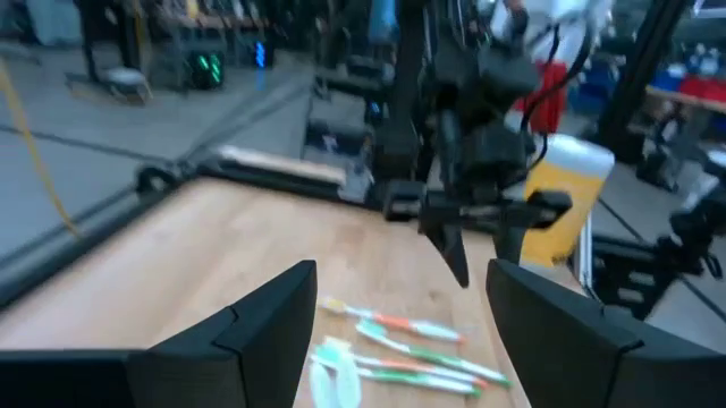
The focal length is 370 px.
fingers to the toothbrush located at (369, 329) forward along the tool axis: 0.266 m
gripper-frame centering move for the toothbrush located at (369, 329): 0.007 m to the left, 0.231 m down
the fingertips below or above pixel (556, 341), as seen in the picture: above
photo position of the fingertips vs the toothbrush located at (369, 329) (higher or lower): higher
